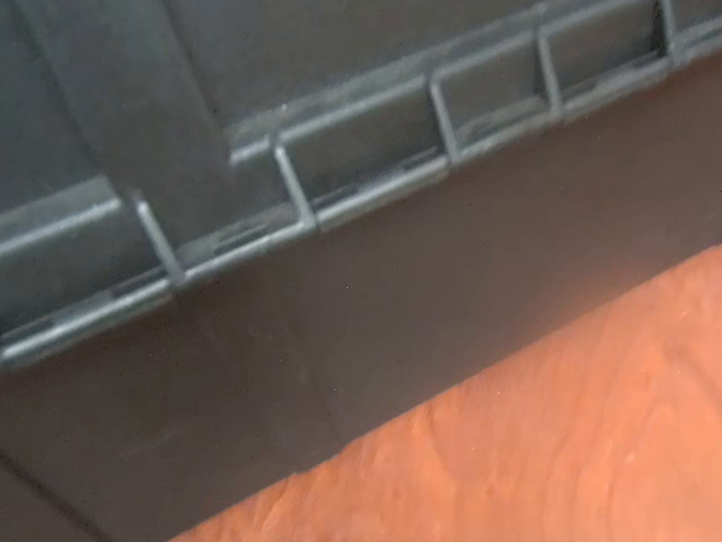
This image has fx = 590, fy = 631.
Q: Estimate how far from the lens point (354, 264) is. Tell me briefly.
A: Depth: 14.7 cm.
Q: distance between point (187, 276) and point (245, 385)? Answer in a sentence.
A: That's roughly 4.7 cm.
Q: Who's farther from the camera here, point (471, 18) or point (492, 312)? Answer in a sentence.
A: Point (492, 312) is further.
Q: is point (187, 276) closer than 5 cm to the camera
(yes/no)
A: no
Q: What's the camera depth reading for point (366, 311)? Tell me briefly.
A: About 16.1 cm.
Q: What's the distance to point (245, 385) from the camera position? Answer in a sentence.
A: That's 15.8 cm.
Q: How far back from the lens is point (56, 61)? Tell me briefly.
A: Around 10.2 cm.
